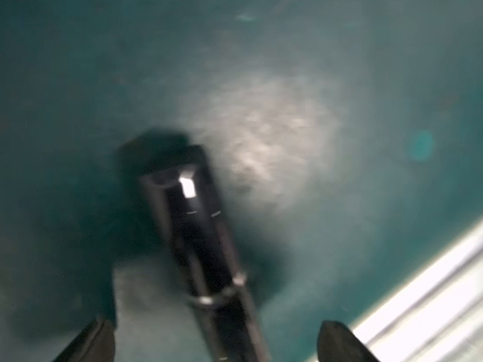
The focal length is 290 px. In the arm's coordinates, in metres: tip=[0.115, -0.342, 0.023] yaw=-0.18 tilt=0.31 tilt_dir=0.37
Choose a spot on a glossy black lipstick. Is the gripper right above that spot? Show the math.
Glossy black lipstick: pixel (203, 263)
Going straight down, the gripper lands at: (216, 337)
Error right in the image ~ -0.004 m
Error up in the image ~ 0.027 m
Image right, in the arm's axes = (cos(yaw), sin(yaw)) = (cos(-0.18), sin(-0.18)) = (0.984, -0.179)
Image up, in the arm's axes = (-sin(yaw), cos(yaw)) = (0.179, 0.984)
Move = error right * image right + error up * image up = -0.004 * (0.984, -0.179) + 0.027 * (0.179, 0.984) = (0.001, 0.027) m
Goal = tip + move = (0.115, -0.342) + (0.001, 0.027) = (0.116, -0.315) m
Distance to move = sqrt(0.001**2 + 0.027**2) = 0.027 m
Lined up (within 0.02 m)? 0.027 >= 0.02, so no
